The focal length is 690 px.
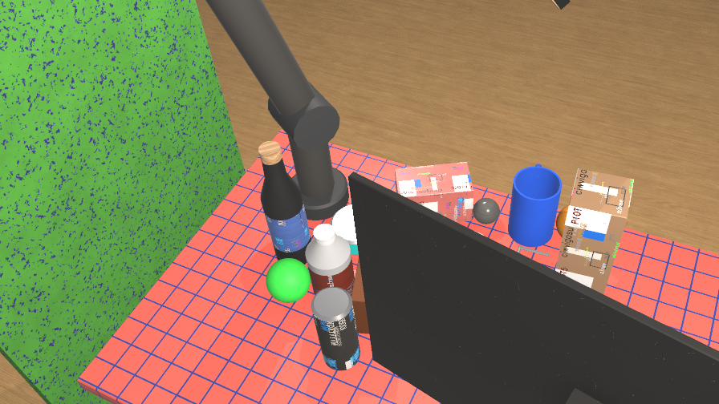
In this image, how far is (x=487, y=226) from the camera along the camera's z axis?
1.12m

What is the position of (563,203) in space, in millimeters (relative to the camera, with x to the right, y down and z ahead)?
(573, 3, 1945)

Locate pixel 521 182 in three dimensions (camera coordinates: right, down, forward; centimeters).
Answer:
(24.9, -3.0, 106.4)

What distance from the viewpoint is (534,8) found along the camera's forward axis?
2.60 m

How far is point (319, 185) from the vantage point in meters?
1.12

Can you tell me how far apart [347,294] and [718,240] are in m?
1.33

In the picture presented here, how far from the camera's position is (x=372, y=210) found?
0.65 m

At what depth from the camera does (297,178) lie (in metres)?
1.14

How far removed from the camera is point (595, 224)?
85.5 cm

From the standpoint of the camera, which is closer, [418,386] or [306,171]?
[418,386]

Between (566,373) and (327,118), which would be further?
(327,118)

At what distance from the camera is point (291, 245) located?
3.452 ft

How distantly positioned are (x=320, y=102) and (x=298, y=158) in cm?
11.3

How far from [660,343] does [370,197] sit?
26.9cm

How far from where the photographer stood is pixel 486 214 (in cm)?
109.0

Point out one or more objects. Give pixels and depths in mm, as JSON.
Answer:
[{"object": "mug", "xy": [531, 212], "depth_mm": 1024}, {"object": "box", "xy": [594, 228], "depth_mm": 861}, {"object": "ball", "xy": [485, 211], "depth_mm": 1090}]

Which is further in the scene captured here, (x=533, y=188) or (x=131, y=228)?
(x=131, y=228)

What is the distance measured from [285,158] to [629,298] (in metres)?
0.63
